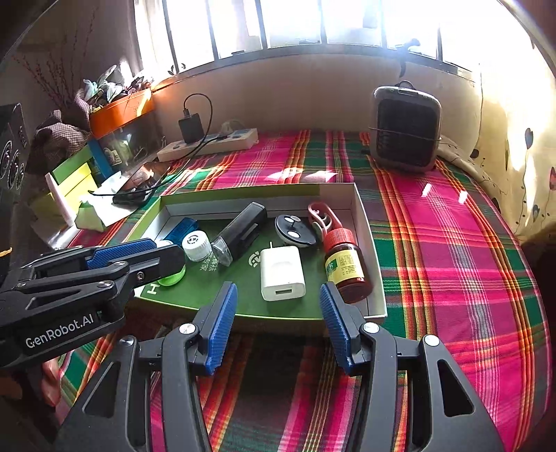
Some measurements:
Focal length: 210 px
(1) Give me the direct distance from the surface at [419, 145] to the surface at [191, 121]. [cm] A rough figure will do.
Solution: That's roughly 46 cm.
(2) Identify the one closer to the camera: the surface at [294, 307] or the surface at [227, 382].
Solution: That would be the surface at [227, 382].
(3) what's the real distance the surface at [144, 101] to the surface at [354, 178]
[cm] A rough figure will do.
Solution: Best guess: 62 cm.
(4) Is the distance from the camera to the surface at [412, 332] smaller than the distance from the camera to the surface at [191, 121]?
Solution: Yep.
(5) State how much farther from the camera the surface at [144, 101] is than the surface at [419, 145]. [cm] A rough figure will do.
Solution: Just about 21 cm.
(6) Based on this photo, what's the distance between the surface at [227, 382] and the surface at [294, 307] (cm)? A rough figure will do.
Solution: It comes to 8 cm.
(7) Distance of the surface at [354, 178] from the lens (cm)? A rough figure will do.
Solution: 29 cm or so.
